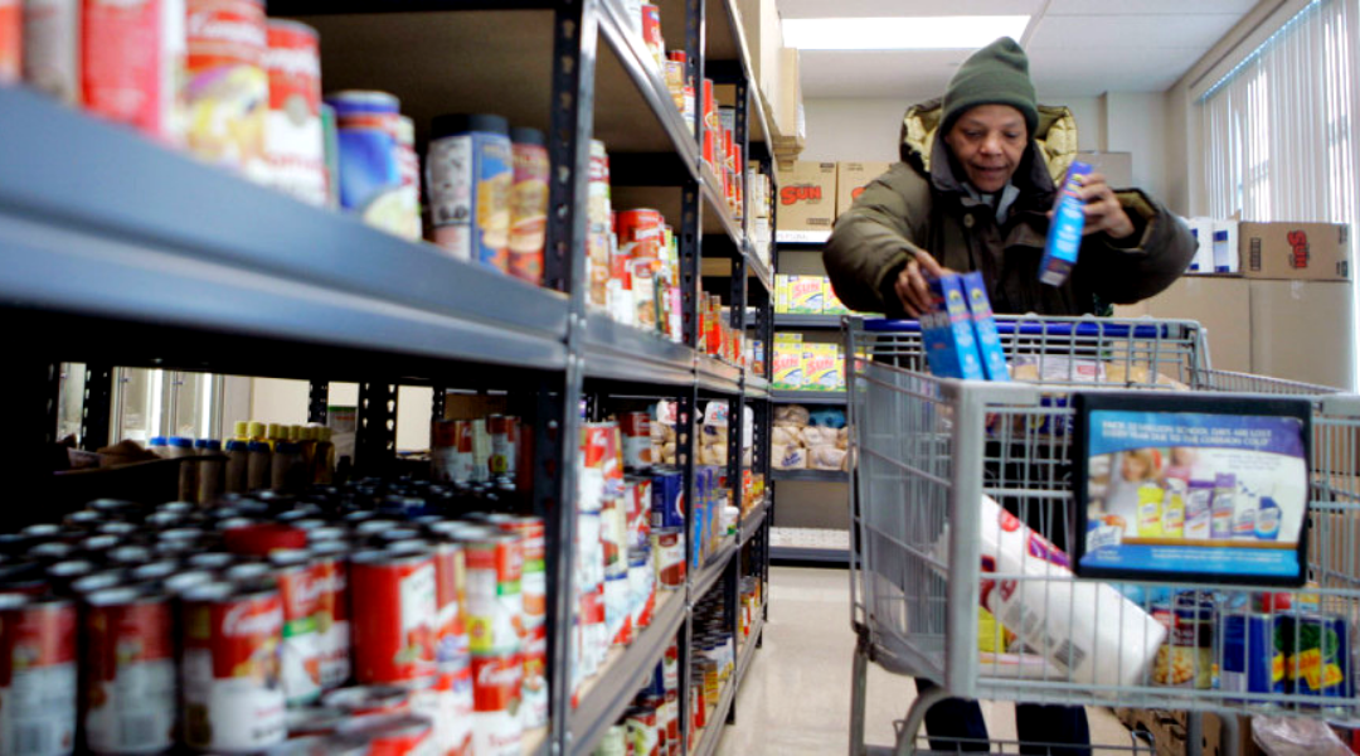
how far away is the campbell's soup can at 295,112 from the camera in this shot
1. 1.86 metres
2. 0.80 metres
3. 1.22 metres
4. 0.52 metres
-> 2.
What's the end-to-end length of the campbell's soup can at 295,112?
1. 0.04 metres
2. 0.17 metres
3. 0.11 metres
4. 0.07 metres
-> 3.
